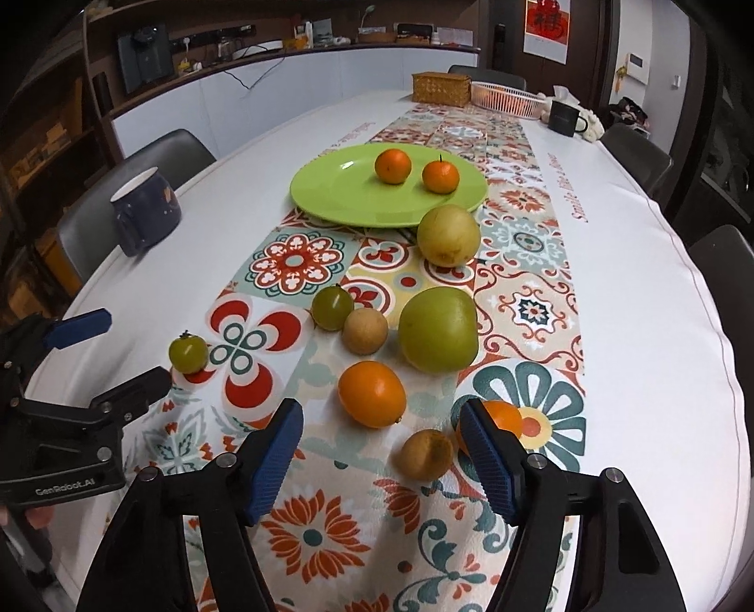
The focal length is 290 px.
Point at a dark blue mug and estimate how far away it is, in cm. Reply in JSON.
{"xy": [147, 211], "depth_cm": 24.7}
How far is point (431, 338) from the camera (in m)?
0.145
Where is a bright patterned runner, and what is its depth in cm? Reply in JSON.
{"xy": [352, 536], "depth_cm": 11.9}
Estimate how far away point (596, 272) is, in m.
0.228
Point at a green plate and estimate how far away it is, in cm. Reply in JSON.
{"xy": [339, 188], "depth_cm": 30.7}
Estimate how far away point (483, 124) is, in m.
0.533
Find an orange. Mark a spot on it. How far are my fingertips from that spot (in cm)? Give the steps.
Where the fingertips would meet: pixel (383, 404), depth ≈ 12.9 cm
Orange: pixel (370, 391), depth ≈ 13.8 cm
Forward = object depth − fingertip depth = 13.8 − 12.9 = 0.9 cm
Right of the fingertips ≈ -0.6 cm
Down from the fingertips ≈ -0.4 cm
Straight-line distance = √(forward² + right² + down²) = √(0.9² + (-0.6)² + (-0.4)²) = 1.2 cm
